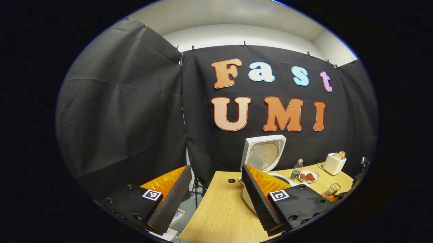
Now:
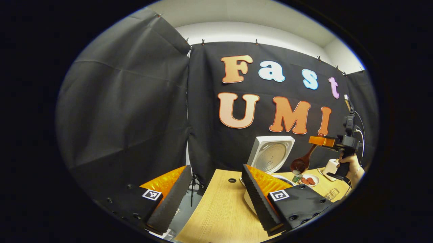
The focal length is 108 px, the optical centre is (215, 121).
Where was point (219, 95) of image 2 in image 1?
[212, 100]
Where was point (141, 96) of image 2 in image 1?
[138, 107]
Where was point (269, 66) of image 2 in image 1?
[258, 67]
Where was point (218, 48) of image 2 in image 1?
[208, 53]
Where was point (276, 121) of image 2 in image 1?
[269, 120]
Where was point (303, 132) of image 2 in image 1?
[298, 129]
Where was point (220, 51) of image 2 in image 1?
[210, 56]
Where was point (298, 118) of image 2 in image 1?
[291, 116]
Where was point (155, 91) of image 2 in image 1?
[151, 102]
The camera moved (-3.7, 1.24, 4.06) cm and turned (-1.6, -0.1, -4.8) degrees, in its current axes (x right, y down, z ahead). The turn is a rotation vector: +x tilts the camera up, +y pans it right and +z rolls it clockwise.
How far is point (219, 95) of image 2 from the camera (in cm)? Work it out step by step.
Match in image 1: (212, 100)
Lens distortion: too large to triangulate
Depth by eye ~ 87.8 cm
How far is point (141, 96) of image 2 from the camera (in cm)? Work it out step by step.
Match in image 1: (138, 107)
Lens distortion: too large to triangulate
Depth by eye ~ 43.0 cm
